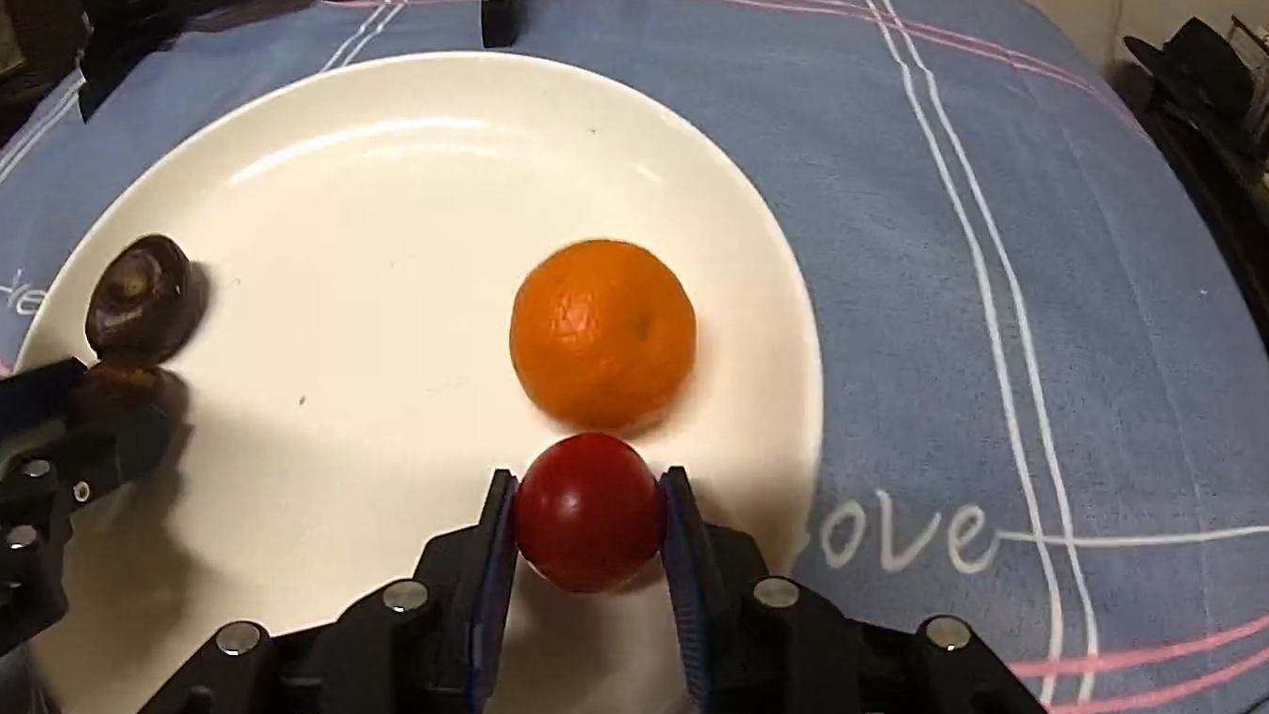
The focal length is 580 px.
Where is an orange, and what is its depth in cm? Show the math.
Position in the image: (603, 319)
Opposite edges: (510, 329), (695, 341)
Size in pixels = √((695 - 510)² + (341 - 329)²) = 185 px
Actual size ≈ 4.2 cm
Distance from the camera = focal length × actual size / size in pixels = 580 × 4.2 / 185 = 13.2 cm
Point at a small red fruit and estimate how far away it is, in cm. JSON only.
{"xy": [588, 513], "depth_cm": 9.8}
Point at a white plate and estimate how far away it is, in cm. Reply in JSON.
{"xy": [368, 213], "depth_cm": 18.9}
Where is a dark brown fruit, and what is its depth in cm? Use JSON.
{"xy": [144, 310], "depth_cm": 14.6}
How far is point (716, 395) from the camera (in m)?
0.140
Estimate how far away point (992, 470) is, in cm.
13.1
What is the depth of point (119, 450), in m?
0.116
